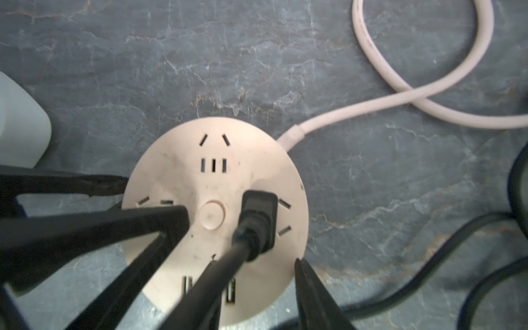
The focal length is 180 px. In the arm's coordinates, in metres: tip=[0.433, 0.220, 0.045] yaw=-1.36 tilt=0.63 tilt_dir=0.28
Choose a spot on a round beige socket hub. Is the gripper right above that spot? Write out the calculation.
Round beige socket hub: pixel (213, 158)
Where the gripper would land: (260, 266)
Offset right in the picture: about -0.028 m
Offset up in the picture: about 0.054 m
Picture right, in the arm's axes = (cos(yaw), sin(yaw)) = (cos(-1.36), sin(-1.36)) = (0.209, -0.978)
Picture up, in the arm's axes = (-sin(yaw), cos(yaw)) = (0.978, 0.209)
Move = offset right * picture right + offset up * picture up = -0.028 * (0.209, -0.978) + 0.054 * (0.978, 0.209) = (0.047, 0.039) m
Goal = tip + move = (0.433, 0.220) + (0.047, 0.039) = (0.480, 0.259) m
Distance to move = sqrt(0.047^2 + 0.039^2) = 0.061 m
Lined up (within 0.02 m)? 0.061 >= 0.02, so no
